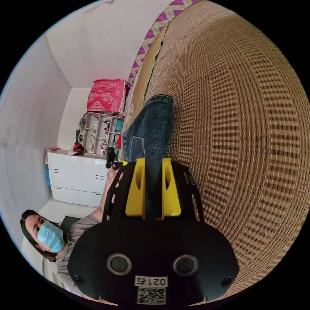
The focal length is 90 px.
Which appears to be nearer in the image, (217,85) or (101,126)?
(217,85)

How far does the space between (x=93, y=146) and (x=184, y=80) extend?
13.010ft

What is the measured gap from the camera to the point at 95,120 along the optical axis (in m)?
3.165

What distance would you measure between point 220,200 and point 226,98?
182mm

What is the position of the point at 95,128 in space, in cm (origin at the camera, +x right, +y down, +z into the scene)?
(-236.5, -108.1, 321.8)

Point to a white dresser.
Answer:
(76, 178)

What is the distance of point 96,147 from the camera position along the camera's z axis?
3338 mm

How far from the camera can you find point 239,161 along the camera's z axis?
10.4 centimetres

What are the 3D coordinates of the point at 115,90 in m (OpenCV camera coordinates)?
(-1.405, -2.306, 2.725)

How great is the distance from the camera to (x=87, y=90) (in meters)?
2.902

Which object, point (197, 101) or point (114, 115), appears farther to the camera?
point (114, 115)

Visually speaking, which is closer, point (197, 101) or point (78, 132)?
point (197, 101)

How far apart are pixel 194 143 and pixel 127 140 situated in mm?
453

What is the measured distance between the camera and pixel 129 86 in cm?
292.9

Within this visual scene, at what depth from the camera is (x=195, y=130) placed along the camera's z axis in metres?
0.196

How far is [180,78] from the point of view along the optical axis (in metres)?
0.263

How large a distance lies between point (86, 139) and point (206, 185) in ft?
13.745

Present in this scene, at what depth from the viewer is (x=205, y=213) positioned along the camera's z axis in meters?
0.142

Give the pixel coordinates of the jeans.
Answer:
(151, 129)
